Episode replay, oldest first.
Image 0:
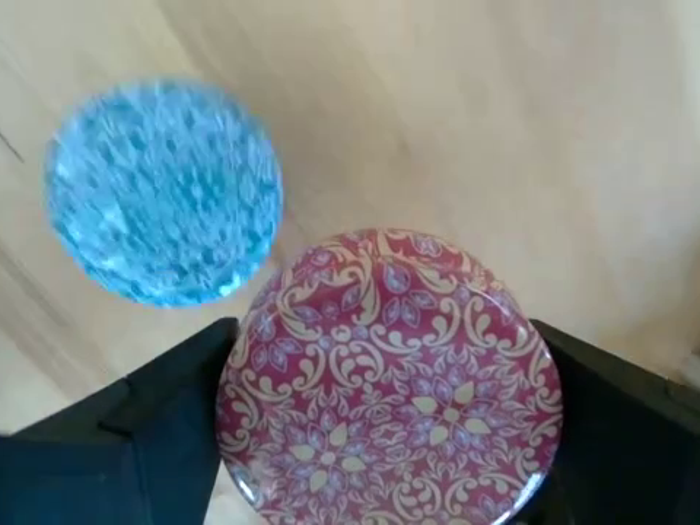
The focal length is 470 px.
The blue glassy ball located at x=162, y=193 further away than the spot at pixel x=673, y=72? No
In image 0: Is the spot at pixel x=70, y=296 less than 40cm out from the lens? Yes
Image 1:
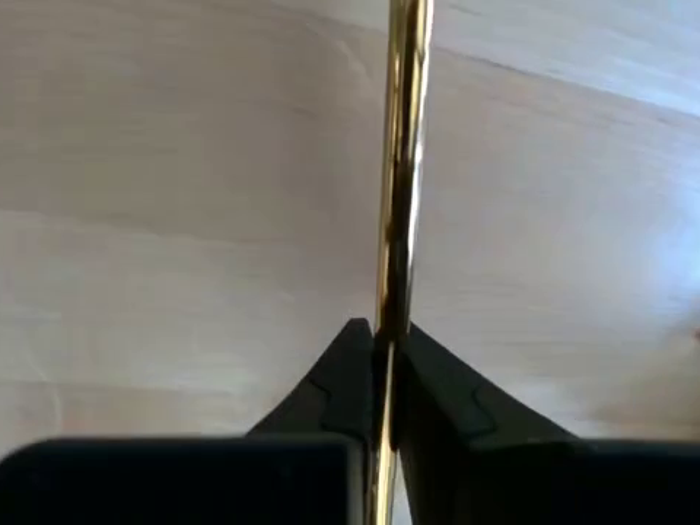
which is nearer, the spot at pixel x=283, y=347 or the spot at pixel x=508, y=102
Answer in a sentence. The closer one is the spot at pixel x=508, y=102.
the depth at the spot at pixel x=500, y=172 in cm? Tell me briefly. 10.4cm, roughly.
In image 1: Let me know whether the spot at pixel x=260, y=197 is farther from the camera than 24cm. No
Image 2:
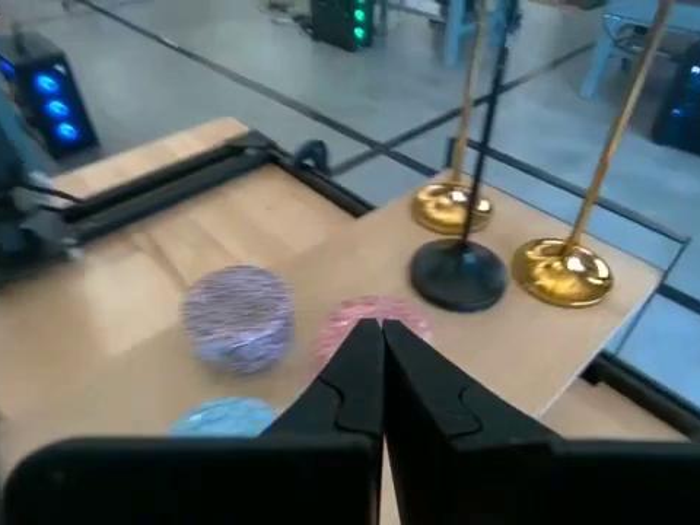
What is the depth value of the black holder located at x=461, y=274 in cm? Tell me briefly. Roughly 31.9cm from the viewpoint.
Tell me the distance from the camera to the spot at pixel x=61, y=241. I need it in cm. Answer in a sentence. I'd say 56.2cm.
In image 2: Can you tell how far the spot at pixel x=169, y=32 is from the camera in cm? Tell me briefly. 388.0cm, roughly.
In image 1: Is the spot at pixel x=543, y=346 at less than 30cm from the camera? Yes
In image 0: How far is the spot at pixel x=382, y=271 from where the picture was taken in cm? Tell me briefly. Somewhere near 7.7cm.
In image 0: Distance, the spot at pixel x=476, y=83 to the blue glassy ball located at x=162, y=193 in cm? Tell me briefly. ~10.3cm
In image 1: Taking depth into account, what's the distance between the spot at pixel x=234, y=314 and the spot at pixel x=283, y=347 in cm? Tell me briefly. 1.6cm or so.
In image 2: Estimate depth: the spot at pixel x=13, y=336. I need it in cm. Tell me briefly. Close to 48.7cm.
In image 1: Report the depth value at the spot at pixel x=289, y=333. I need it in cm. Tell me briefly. Around 11.6cm.
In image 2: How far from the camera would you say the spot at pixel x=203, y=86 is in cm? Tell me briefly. Roughly 302.1cm from the viewpoint.
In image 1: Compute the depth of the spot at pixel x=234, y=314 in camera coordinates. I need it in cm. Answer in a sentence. The spot at pixel x=234, y=314 sits about 11.1cm away.
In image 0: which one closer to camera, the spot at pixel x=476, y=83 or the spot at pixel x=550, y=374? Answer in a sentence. The spot at pixel x=550, y=374 is closer to the camera.
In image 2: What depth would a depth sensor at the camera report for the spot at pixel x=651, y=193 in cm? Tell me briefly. 211.5cm or so.
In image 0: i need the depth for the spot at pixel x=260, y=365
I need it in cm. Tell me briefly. 7.8cm from the camera.
